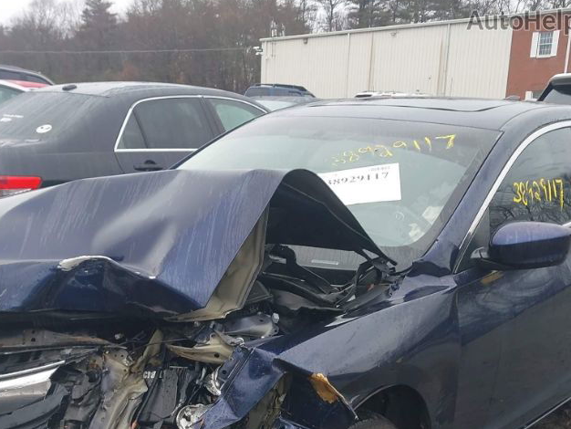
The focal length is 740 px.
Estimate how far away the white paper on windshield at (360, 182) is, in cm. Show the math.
Edges: (320, 177), (400, 169)
Actual span ≈ 33.8 cm
Span in pixels = √((400 - 320)² + (177 - 169)²) = 80 px
Distance from the camera = focal length × actual span / span in pixels = 740 × 33.8 / 80 = 312.6 cm
